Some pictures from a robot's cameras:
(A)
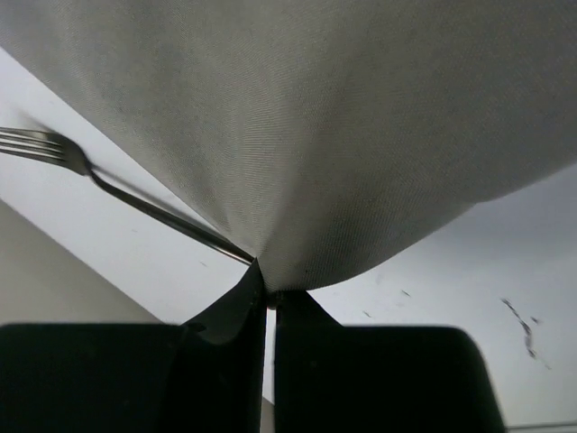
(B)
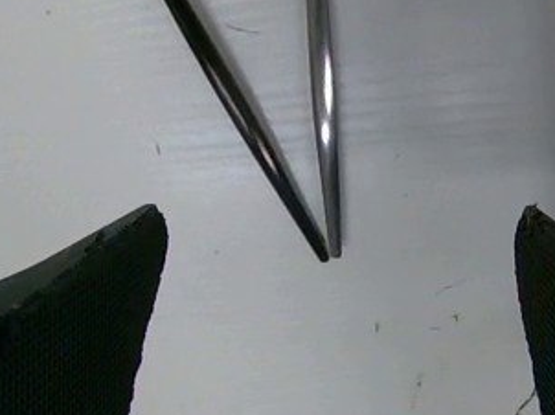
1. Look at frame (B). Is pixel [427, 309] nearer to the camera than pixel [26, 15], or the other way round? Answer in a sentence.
Measured from the camera, the closer of pixel [26, 15] and pixel [427, 309] is pixel [26, 15].
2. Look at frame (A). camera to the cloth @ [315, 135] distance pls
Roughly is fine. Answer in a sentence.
Looking through the camera, the cloth @ [315, 135] is about 13 cm away.
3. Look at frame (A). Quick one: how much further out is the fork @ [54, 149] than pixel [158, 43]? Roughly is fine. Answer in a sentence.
Measured from the camera, the fork @ [54, 149] sits behind pixel [158, 43] by 8 cm.
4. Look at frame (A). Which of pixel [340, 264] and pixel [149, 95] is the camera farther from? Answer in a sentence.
Measured from the camera, the farther of pixel [340, 264] and pixel [149, 95] is pixel [149, 95].
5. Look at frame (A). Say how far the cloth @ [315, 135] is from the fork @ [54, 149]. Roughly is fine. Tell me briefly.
Straight-line distance, the cloth @ [315, 135] to the fork @ [54, 149]: 19 cm.
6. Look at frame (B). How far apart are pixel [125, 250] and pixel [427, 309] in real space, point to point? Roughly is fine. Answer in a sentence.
Pixel [125, 250] and pixel [427, 309] are 18 cm apart.
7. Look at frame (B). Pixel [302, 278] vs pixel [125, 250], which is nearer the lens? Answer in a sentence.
Between pixel [302, 278] and pixel [125, 250], the one more in the foreground is pixel [125, 250].
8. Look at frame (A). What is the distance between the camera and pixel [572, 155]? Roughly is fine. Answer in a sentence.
The camera is separated from pixel [572, 155] by 11 cm.
